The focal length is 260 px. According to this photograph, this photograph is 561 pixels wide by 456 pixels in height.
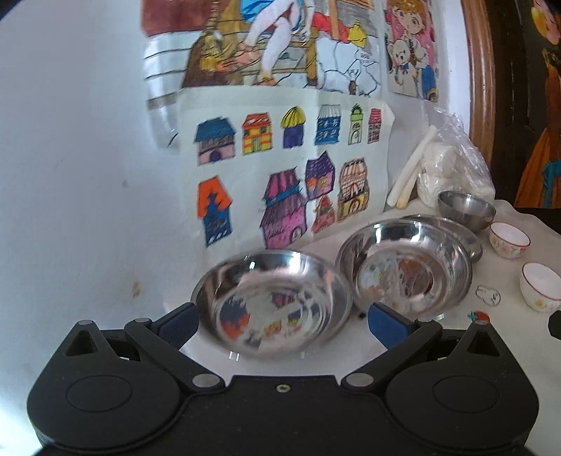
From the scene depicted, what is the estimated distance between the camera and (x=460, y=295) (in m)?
0.22

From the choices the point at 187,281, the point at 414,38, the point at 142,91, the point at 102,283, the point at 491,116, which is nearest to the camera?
the point at 142,91

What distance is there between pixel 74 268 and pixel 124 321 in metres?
0.10

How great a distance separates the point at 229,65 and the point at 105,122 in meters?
0.14

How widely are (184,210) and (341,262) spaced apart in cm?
19.2

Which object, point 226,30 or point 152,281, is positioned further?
point 152,281

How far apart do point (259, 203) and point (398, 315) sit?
0.25 m

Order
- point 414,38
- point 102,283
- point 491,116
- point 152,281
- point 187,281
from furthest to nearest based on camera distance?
1. point 491,116
2. point 414,38
3. point 187,281
4. point 152,281
5. point 102,283

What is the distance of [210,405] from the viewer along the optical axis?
5.0 cm

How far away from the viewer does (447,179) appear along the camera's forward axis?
0.46 meters

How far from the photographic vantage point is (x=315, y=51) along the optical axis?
287 millimetres

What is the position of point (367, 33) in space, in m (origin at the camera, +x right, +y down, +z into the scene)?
(0.142, -0.348, 0.317)

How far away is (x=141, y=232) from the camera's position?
256 mm

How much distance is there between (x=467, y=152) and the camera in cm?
41.9

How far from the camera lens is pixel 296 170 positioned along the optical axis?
0.35 metres

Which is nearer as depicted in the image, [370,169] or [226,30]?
[226,30]

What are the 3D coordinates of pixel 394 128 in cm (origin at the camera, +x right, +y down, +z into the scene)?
(21.5, -21.9, 44.1)

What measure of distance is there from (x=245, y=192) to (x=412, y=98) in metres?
0.42

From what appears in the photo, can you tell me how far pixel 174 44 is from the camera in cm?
18.8

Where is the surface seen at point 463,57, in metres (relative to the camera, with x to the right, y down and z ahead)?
(0.496, -0.507, 0.450)

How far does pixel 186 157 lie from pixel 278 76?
0.492 ft

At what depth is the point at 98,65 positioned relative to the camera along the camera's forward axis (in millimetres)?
159

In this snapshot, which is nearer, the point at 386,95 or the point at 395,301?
the point at 395,301
